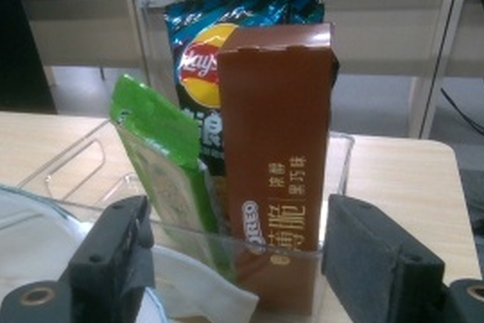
The breadth of the brown box located at (276,60) is about 0.05 m.
The range from the camera to the green packet located at (158,133) is 0.24 m.
Going straight from the green packet located at (158,133) to the brown box located at (276,60) covers 0.09 m.
